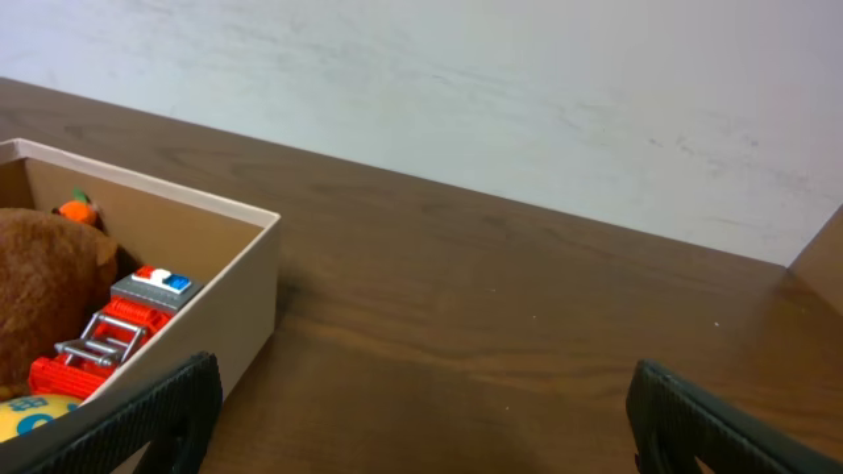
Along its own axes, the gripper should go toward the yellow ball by 6.5 inches to the left and 2.9 inches down.
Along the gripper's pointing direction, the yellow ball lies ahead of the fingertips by 2.4 inches.
